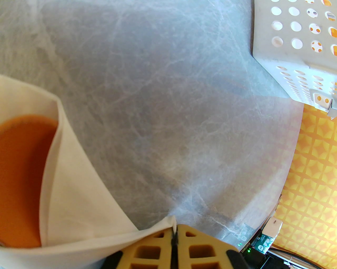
* **distance, fingertips to the paper napkin seen at 79,200:** 5.2 centimeters
